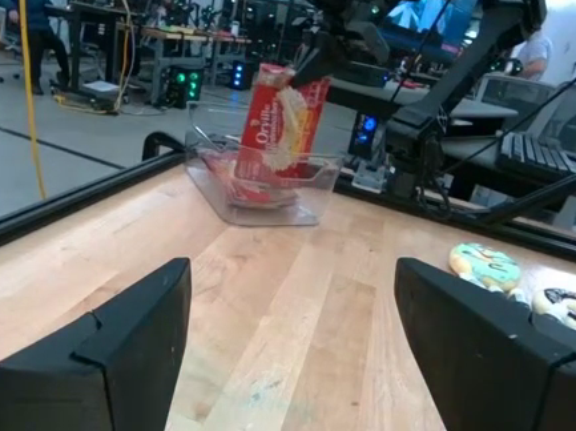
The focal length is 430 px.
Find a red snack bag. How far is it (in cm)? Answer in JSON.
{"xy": [285, 111], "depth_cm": 55.3}
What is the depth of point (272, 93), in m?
0.55
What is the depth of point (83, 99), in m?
4.56
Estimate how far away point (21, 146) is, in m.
3.10
